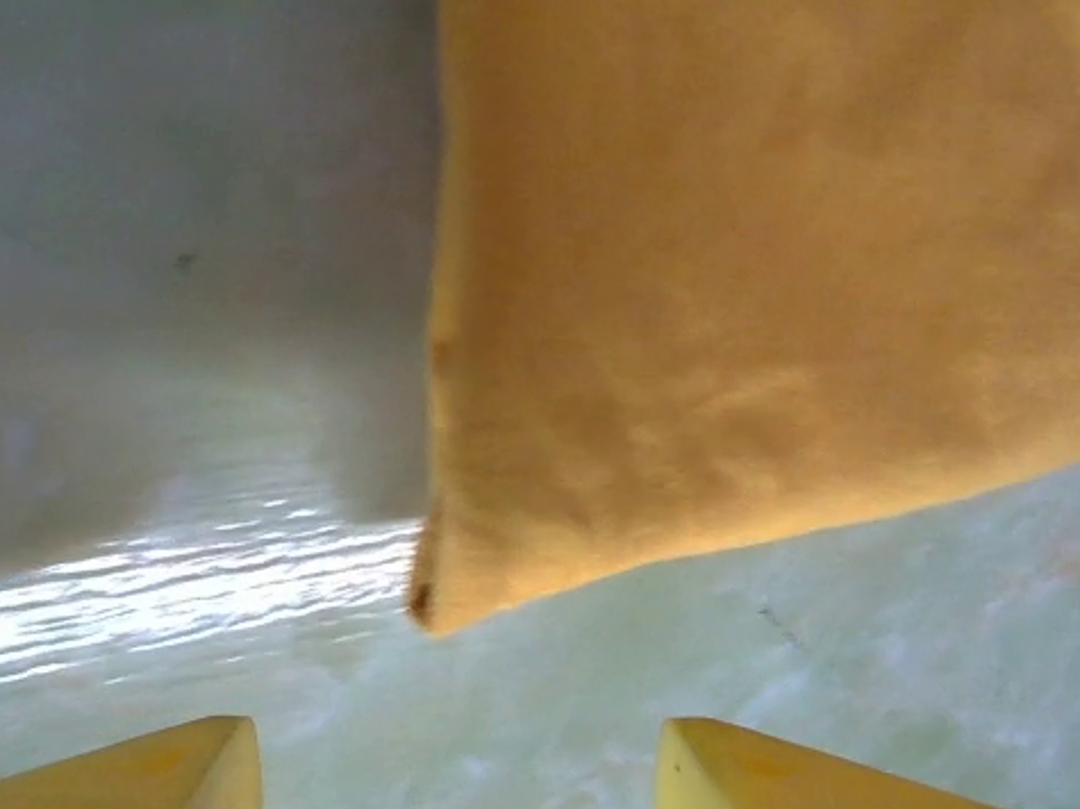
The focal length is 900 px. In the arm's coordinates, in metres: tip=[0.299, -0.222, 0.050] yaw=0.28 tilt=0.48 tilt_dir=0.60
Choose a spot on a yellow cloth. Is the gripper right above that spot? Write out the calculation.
Yellow cloth: at (806, 246)
Spot straight below the gripper: (341, 551)
Gap right in the image: about 0.065 m
Gap up in the image: about 0.041 m
Image right, in the arm's axes = (cos(yaw), sin(yaw)) = (cos(0.28), sin(0.28)) = (0.961, 0.276)
Image up, in the arm's axes = (-sin(yaw), cos(yaw)) = (-0.276, 0.961)
Move = gap right * image right + gap up * image up = 0.065 * (0.961, 0.276) + 0.041 * (-0.276, 0.961) = (0.051, 0.057) m
New position = tip + move = (0.299, -0.222) + (0.051, 0.057) = (0.350, -0.165) m
Distance to move = sqrt(0.051^2 + 0.057^2) = 0.076 m
Lined up (within 0.02 m)? 0.076 >= 0.02, so no
